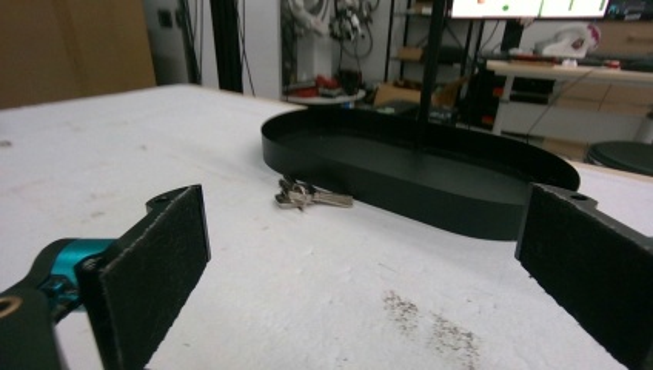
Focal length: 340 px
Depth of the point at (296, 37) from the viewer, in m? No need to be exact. 2.84 meters
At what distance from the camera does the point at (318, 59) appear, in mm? 2929 millimeters
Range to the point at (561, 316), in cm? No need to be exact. 17 centimeters
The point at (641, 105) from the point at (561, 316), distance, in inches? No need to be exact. 72 inches
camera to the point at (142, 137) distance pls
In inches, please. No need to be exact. 16 inches
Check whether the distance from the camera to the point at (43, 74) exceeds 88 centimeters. yes
